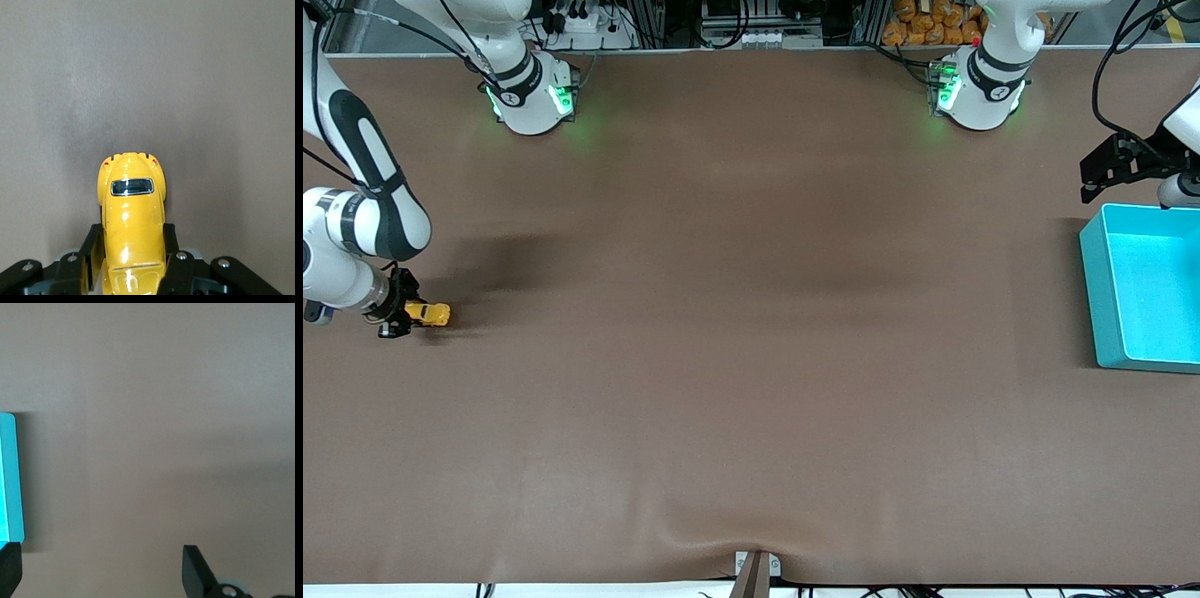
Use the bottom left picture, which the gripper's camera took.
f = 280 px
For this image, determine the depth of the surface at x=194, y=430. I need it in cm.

61.6 centimeters

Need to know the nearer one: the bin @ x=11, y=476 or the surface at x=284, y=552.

The bin @ x=11, y=476

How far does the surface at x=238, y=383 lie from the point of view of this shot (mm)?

610 millimeters

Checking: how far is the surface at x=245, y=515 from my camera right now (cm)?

65.2 centimeters

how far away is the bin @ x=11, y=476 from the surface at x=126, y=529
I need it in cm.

28.3 centimeters

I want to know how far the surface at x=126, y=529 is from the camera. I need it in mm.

634 millimeters

